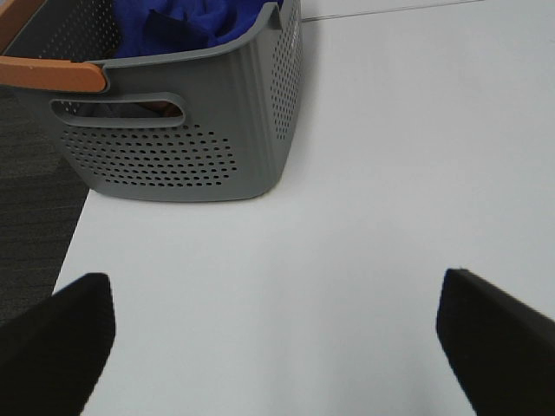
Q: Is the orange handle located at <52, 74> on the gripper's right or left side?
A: Compared with the jaws, the orange handle located at <52, 74> is off to the left.
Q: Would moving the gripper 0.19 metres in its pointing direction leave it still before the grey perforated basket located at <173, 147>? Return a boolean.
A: True
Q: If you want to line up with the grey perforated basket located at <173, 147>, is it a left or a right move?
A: With the gripper as reference, the grey perforated basket located at <173, 147> sits to the left.
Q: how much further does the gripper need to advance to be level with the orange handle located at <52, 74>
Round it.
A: Depth-wise, along the approach, the orange handle located at <52, 74> lies in front of the fingers by 24 centimetres.
